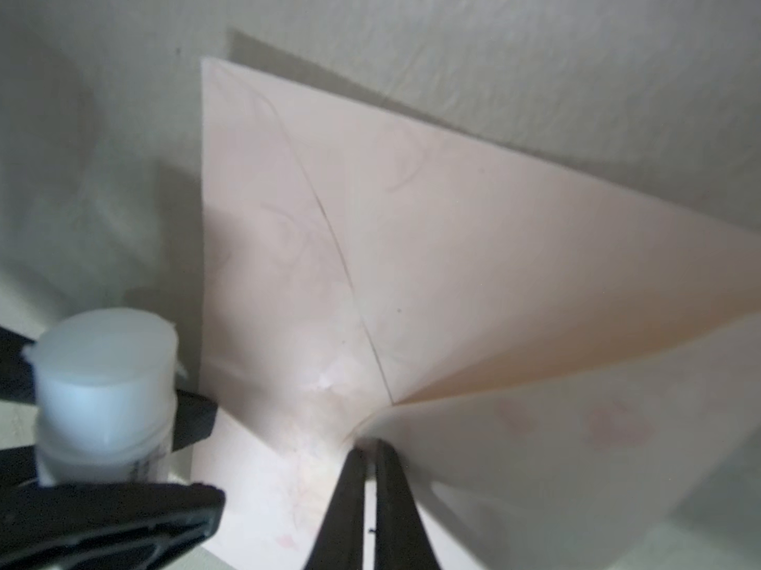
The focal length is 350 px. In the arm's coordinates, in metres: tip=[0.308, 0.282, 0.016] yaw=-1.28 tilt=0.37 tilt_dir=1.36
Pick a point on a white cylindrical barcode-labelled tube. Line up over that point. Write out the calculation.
White cylindrical barcode-labelled tube: at (101, 358)
Going straight down, the gripper lands at: (368, 472)
Gap right in the image ≈ -0.043 m
Gap up in the image ≈ 0.042 m
Image right, in the arm's axes = (cos(yaw), sin(yaw)) = (cos(-1.28), sin(-1.28)) = (0.287, -0.958)
Image up, in the arm's axes = (-sin(yaw), cos(yaw)) = (0.958, 0.287)
Move = gap right · image right + gap up · image up = -0.043 · (0.287, -0.958) + 0.042 · (0.958, 0.287) = (0.028, 0.053) m
Target = tip + move = (0.308, 0.282) + (0.028, 0.053) = (0.336, 0.335) m
Distance to move = √(0.028² + 0.053²) = 0.060 m
Lined up already (within 0.02 m)? 0.060 ≥ 0.02, so no
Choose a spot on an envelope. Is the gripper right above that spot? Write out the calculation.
Envelope: at (455, 300)
Going straight down, the gripper lands at: (368, 472)
Gap right in the image ≈ 0.020 m
Gap up in the image ≈ 0.050 m
Image right, in the arm's axes = (cos(yaw), sin(yaw)) = (cos(-1.28), sin(-1.28)) = (0.287, -0.958)
Image up, in the arm's axes = (-sin(yaw), cos(yaw)) = (0.958, 0.287)
Move = gap right · image right + gap up · image up = 0.020 · (0.287, -0.958) + 0.050 · (0.958, 0.287) = (0.054, -0.005) m
Target = tip + move = (0.308, 0.282) + (0.054, -0.005) = (0.362, 0.277) m
Distance to move = √(0.054² + (-0.005)²) = 0.054 m
Lined up (within 0.02 m)? 0.054 ≥ 0.02, so no
